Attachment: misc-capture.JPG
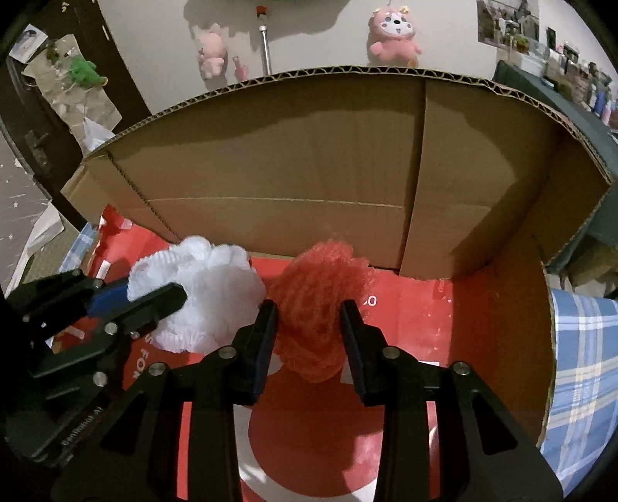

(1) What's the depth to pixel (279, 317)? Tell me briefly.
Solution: Looks like 11.5 cm.
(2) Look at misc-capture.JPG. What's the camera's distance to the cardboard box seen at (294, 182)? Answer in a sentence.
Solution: The depth is 11.3 cm.
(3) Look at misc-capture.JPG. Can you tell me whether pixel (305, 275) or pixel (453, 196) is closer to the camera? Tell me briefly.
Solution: Looks like pixel (453, 196).
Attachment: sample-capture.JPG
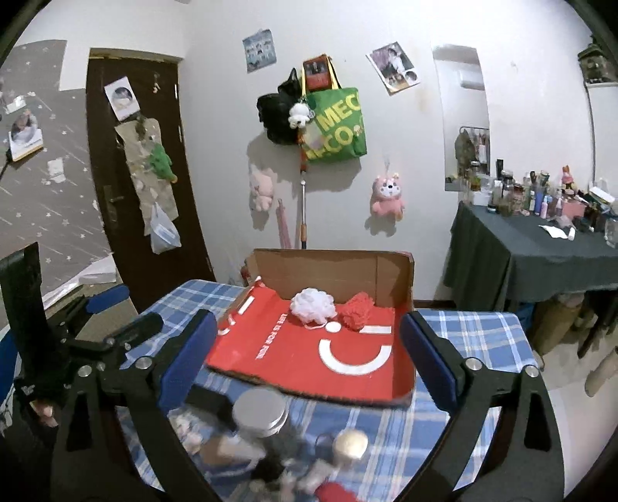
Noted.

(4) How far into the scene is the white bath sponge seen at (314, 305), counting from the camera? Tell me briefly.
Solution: Maybe 45.6 cm.
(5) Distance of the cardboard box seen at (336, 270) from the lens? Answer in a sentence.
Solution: Its depth is about 50.6 cm.
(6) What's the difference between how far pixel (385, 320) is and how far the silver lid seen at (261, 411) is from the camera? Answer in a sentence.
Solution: Pixel (385, 320) is farther by 27.1 cm.
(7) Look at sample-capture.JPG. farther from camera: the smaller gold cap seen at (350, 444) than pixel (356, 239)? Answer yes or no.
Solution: No
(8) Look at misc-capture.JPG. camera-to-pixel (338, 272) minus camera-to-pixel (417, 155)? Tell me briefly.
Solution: by 4.1 cm
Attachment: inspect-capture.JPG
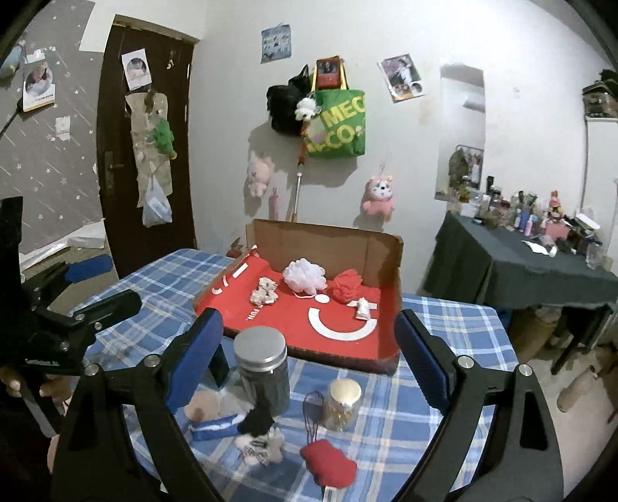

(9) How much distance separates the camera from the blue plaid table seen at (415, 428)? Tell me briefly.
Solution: 22.3 cm or so.
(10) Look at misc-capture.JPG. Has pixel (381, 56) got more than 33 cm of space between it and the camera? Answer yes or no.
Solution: Yes
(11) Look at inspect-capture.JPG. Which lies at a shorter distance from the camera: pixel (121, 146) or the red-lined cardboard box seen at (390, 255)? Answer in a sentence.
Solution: The red-lined cardboard box seen at (390, 255) is nearer.
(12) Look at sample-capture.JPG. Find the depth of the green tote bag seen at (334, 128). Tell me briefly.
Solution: Roughly 101.8 cm.
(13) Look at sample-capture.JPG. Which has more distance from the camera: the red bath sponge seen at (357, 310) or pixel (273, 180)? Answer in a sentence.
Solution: The farther one is pixel (273, 180).
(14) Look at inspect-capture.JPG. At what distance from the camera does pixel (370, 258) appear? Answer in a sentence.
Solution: I'd say 52.6 cm.
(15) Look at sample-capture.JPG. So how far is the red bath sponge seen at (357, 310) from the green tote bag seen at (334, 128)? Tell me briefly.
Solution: Estimated: 88.8 cm.
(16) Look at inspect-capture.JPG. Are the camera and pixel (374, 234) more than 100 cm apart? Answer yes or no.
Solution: No
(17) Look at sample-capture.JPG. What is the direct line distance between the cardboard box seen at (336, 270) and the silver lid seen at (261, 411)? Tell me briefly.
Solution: Just about 34.9 cm.
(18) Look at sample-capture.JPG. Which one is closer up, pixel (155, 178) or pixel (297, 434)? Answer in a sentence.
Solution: It's pixel (297, 434).
